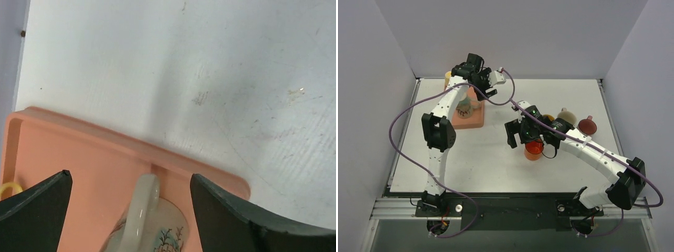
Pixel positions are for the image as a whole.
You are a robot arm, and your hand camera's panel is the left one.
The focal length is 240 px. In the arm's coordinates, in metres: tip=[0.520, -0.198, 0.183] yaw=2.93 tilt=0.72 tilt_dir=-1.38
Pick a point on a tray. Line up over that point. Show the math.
Tray: pixel (84, 160)
Where the gripper would land: (178, 135)
Error right in the image ≈ -0.125 m
Error up in the image ≈ -0.040 m
Image right, in the arm's axes = (cos(yaw), sin(yaw)) = (cos(2.93), sin(2.93)) = (-0.978, 0.210)
Image up, in the arm's axes = (-sin(yaw), cos(yaw)) = (-0.210, -0.978)
Move = error right · image right + error up · image up = -0.125 · (-0.978, 0.210) + (-0.040) · (-0.210, -0.978) = (0.131, 0.013) m
New position = tip + move = (0.520, -0.198) + (0.131, 0.013) = (0.651, -0.185) m
Length of the move = √(0.131² + 0.013²) = 0.132 m
Lined up before the move (within 0.02 m)? 0.132 ≥ 0.02, so no
